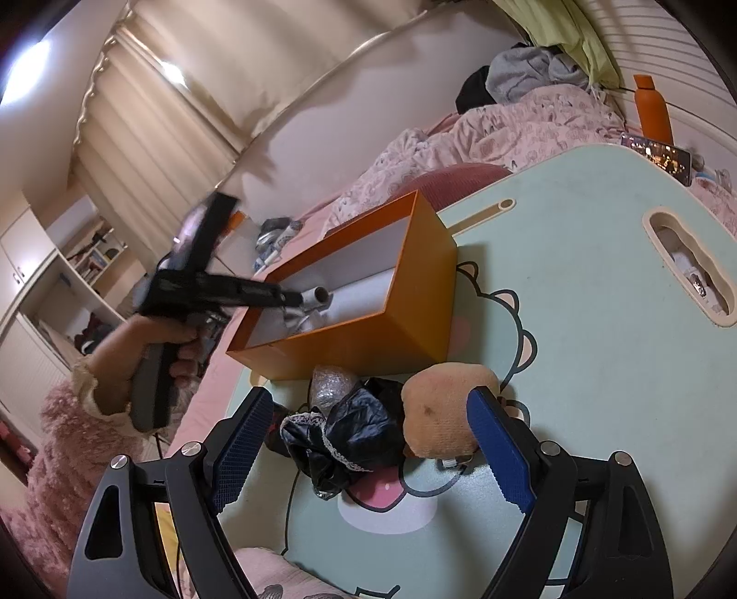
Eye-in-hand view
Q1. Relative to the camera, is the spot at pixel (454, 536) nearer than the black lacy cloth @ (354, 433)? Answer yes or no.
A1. Yes

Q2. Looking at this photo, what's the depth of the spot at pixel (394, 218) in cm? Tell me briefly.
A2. The camera is 24.5 centimetres from the spot at pixel (394, 218).

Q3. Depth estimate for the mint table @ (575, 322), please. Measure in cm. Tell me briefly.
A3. Looks like 13.6 centimetres.

